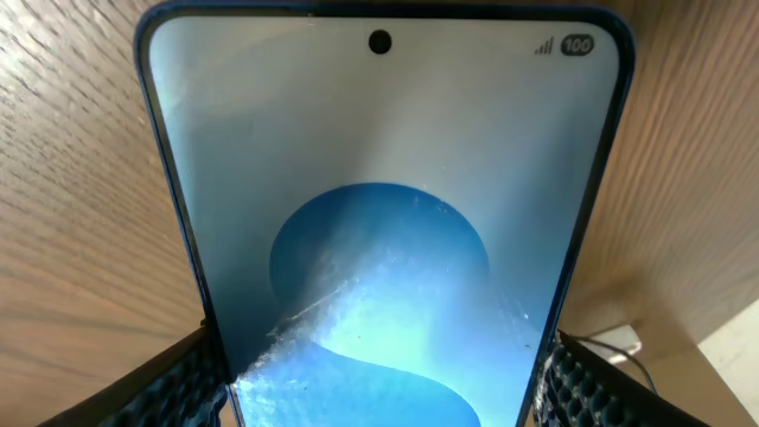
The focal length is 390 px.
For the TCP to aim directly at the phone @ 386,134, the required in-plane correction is 2 millimetres right and 56 millimetres up.
